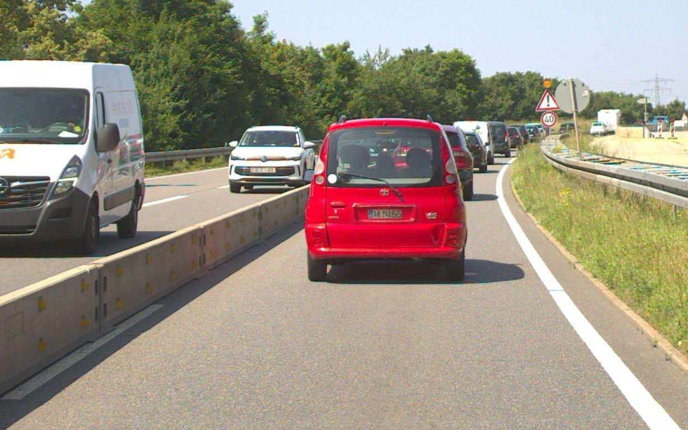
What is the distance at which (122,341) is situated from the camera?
1393 cm

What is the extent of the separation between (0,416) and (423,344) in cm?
429

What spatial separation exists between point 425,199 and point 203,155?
5306 centimetres

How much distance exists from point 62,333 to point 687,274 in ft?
18.4

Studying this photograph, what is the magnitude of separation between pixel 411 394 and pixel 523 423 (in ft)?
4.21

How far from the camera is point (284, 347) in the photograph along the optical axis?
44.7 feet

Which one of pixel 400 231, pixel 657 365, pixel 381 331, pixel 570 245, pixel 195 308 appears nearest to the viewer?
pixel 657 365

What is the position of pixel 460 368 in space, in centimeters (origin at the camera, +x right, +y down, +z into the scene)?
(76, 100, 1256)

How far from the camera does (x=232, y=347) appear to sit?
44.7ft

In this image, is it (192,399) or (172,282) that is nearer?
(192,399)

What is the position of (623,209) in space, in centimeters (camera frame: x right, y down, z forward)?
(393, -7, 2675)

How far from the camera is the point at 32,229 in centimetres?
2415

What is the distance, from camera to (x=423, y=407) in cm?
1074

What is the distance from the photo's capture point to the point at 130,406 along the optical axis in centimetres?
1073

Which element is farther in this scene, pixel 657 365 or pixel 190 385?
pixel 657 365

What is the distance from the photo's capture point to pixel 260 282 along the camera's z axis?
19.2 meters

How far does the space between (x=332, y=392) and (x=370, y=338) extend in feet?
9.79

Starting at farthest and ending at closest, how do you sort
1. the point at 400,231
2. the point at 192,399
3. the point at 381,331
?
the point at 400,231 > the point at 381,331 > the point at 192,399

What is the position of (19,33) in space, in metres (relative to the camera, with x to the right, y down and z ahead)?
(-11.06, -6.16, 65.20)

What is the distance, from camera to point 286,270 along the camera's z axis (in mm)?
20793

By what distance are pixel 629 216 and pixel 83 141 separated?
739cm

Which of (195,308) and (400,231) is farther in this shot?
(400,231)

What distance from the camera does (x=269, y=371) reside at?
12149mm
